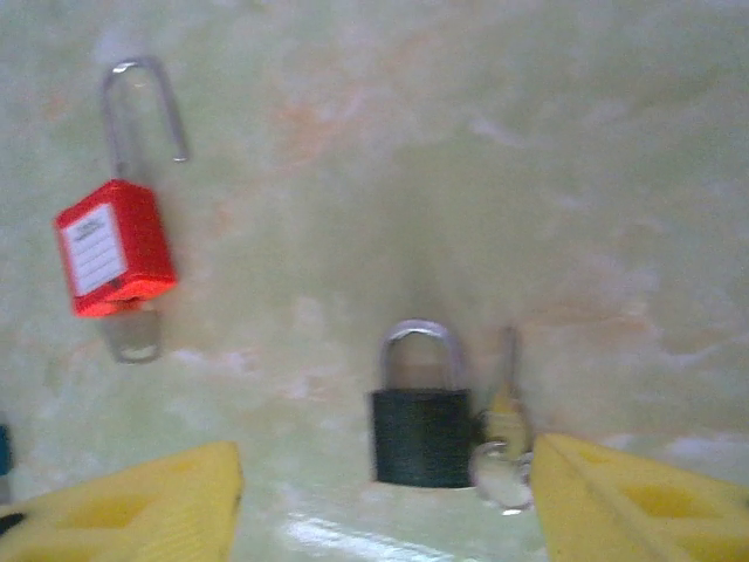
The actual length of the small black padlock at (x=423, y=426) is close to 5.0 cm.
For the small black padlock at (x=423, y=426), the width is 3.0 cm.
